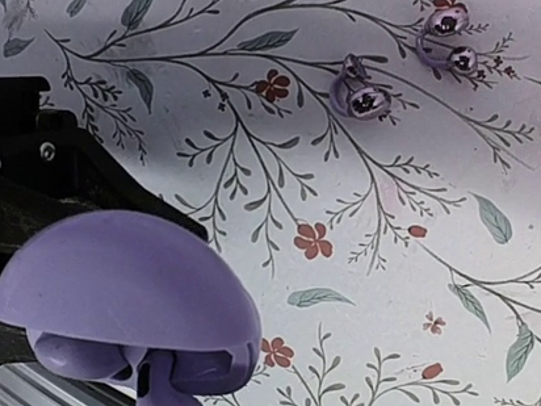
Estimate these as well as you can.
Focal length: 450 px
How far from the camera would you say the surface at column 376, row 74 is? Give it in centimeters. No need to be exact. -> 19 cm
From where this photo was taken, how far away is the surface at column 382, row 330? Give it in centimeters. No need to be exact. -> 20 cm
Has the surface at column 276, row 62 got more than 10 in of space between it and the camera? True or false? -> False
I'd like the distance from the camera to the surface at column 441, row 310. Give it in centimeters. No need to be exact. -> 19 cm
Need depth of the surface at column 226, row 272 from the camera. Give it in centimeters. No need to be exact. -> 7 cm
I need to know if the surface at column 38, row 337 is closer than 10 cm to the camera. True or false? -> True
